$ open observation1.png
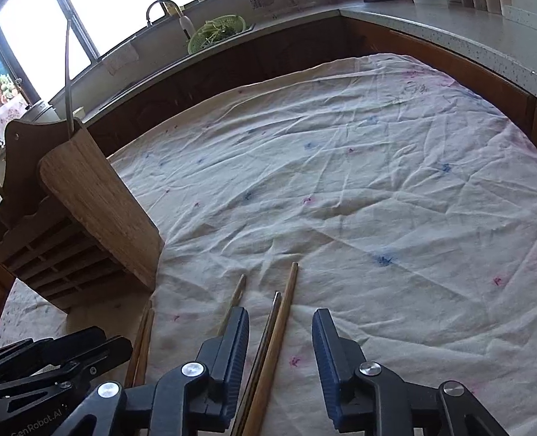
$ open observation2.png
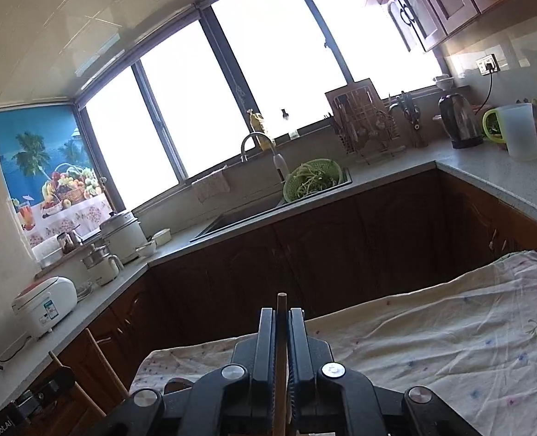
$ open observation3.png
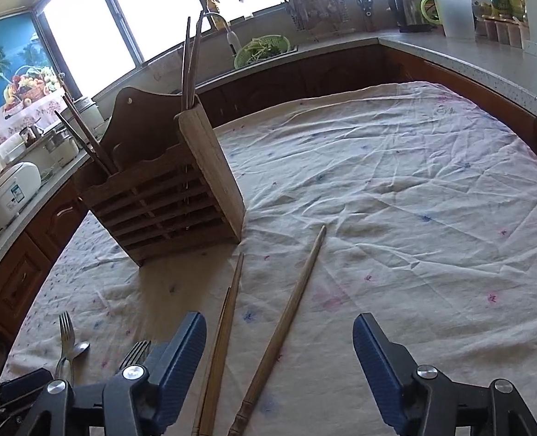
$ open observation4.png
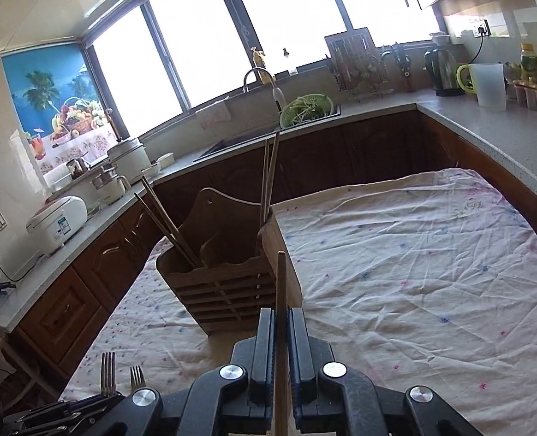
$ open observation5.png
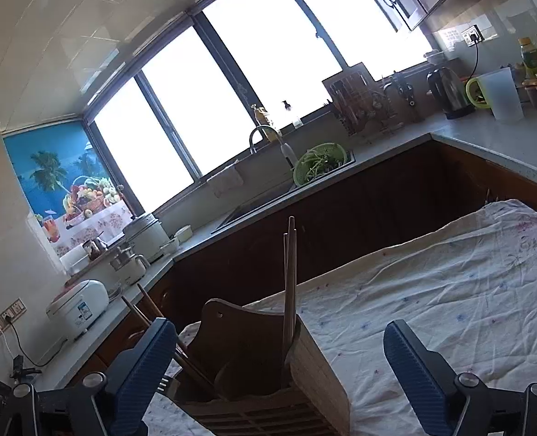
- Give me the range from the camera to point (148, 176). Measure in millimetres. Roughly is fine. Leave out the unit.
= 2251
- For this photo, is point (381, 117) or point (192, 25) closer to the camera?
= point (381, 117)
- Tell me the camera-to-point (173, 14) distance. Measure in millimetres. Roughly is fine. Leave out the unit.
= 1642
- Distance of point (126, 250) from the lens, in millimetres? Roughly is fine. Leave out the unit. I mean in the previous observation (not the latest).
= 1269
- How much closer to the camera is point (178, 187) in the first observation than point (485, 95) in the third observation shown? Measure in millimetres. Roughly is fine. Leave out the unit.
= 49
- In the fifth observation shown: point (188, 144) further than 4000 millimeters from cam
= No.
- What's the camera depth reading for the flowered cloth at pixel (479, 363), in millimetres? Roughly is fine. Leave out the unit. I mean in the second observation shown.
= 228
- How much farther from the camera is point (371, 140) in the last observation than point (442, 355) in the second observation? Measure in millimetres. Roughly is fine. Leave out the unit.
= 1134
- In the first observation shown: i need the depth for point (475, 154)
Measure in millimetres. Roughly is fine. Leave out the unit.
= 188
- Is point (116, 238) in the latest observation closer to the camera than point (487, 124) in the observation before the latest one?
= No.
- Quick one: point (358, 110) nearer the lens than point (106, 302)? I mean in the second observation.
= No.
